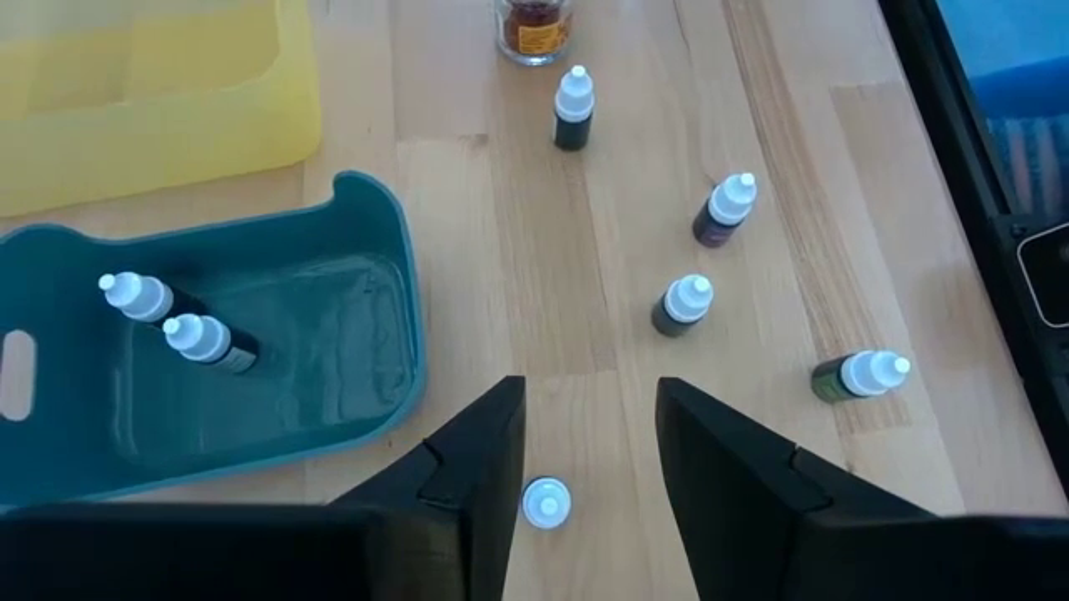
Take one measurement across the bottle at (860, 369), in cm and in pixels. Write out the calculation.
Actual span ~ 1.7 cm
Opposite edges: (858, 353), (864, 396)
Span in the image = sqrt((864 - 858)**2 + (396 - 353)**2) = 43 px
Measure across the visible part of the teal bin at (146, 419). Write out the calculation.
Actual span ~ 10.1 cm
Opposite edges: (181, 231), (222, 473)
Span in the image = sqrt((222 - 181)**2 + (473 - 231)**2) = 245 px
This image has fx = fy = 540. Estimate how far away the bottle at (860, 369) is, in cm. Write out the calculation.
Distance from the camera = focal length * actual span / span in the image = 540 * 1.7 / 43 = 21.3 cm
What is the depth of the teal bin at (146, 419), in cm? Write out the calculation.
Distance from the camera = focal length * actual span / span in the image = 540 * 10.1 / 245 = 22.3 cm
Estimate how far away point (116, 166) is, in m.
0.239
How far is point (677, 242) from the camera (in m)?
0.266
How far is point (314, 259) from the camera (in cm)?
25.1
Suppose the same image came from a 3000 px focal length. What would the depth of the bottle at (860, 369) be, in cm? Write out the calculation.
Distance from the camera = focal length * actual span / span in the image = 3000 * 1.7 / 43 = 118.6 cm
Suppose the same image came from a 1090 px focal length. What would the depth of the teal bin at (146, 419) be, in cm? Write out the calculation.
Distance from the camera = focal length * actual span / span in the image = 1090 * 10.1 / 245 = 44.9 cm
